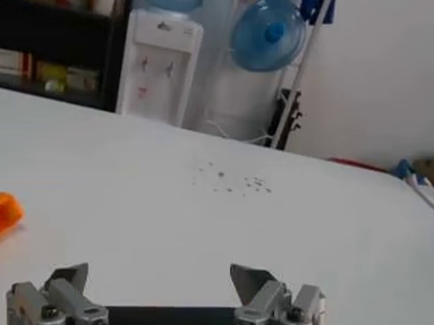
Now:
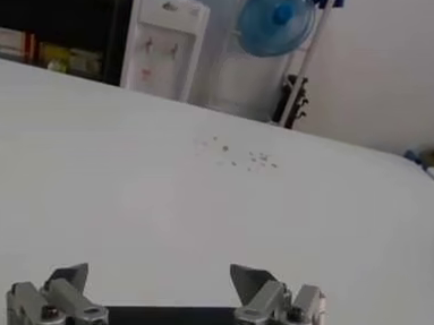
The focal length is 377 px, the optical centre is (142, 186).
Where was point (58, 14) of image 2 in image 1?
[55, 34]
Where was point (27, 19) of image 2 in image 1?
[25, 40]
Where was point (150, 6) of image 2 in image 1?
[145, 26]
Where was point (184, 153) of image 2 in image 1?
[181, 181]
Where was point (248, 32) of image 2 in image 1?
[241, 49]
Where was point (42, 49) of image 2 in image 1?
[40, 68]
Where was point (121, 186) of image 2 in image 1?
[122, 218]
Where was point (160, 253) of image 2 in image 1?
[161, 285]
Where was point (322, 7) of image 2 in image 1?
[312, 23]
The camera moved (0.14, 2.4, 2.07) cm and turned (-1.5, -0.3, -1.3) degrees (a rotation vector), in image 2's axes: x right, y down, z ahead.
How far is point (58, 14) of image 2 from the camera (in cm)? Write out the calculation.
Match in image 1: (55, 34)
Lens distortion: small
With the camera's turn undone = (55, 34) rotated by (1.5, 0.3, 1.3) degrees = (60, 21)
Disparity in y = 21 - 14 = 7 px, too small to triangulate
Depth ≈ 178.8 cm
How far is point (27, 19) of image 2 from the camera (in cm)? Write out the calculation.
Match in image 1: (25, 40)
Lens distortion: small
With the camera's turn undone = (25, 40) rotated by (1.5, 0.3, 1.3) degrees = (29, 26)
Disparity in y = 26 - 19 = 7 px, too small to triangulate
Depth ≈ 182.1 cm
